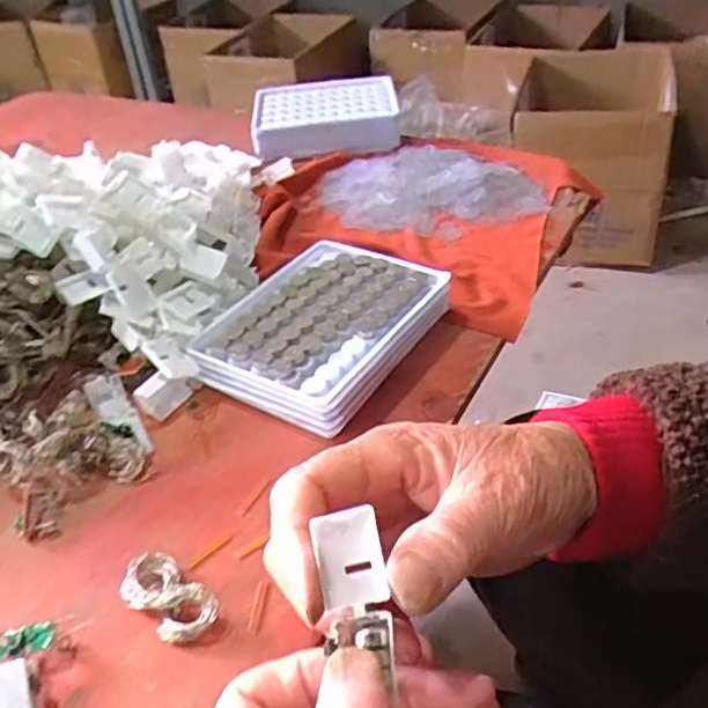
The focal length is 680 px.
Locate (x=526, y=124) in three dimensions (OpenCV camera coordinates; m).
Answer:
(0.307, -0.408, 1.204)

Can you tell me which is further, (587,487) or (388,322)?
(388,322)

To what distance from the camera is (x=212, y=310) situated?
39.1cm

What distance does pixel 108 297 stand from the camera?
0.359 metres

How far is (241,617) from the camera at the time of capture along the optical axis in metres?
0.266

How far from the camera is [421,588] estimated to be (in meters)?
0.189

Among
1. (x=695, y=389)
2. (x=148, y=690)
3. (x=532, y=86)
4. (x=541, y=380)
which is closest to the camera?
(x=148, y=690)

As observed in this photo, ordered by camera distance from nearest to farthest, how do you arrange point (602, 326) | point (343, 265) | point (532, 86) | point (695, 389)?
point (695, 389), point (343, 265), point (602, 326), point (532, 86)

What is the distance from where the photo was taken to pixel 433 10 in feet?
7.352

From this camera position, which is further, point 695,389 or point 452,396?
point 452,396

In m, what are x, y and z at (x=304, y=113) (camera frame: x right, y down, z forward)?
(-0.045, -0.221, 0.625)

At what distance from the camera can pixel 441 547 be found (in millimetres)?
200

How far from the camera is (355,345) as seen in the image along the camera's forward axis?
0.356 metres

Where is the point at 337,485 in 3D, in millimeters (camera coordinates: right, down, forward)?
(-6, 43, 223)

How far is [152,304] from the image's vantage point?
370mm

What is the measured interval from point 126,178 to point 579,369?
96.9 centimetres

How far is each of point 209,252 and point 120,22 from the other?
210.0 cm

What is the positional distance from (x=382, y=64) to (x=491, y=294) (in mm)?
1678

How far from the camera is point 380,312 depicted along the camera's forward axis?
0.370 meters

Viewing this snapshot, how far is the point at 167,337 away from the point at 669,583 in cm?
27.0

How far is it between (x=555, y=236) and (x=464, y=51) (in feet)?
4.387

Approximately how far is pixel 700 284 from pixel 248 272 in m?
1.128

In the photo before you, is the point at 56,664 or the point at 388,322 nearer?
the point at 56,664
